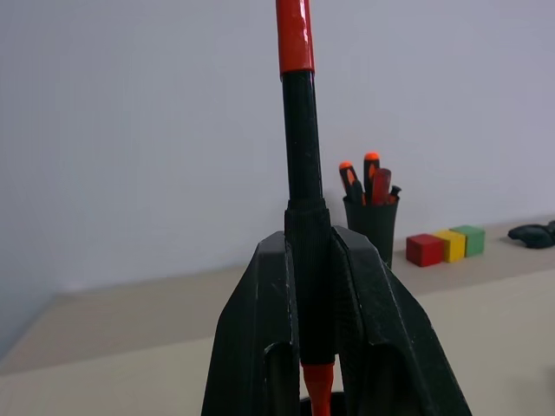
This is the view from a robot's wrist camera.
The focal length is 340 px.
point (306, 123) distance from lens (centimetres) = 9.1
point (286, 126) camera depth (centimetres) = 9.3
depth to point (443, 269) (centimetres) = 50.6
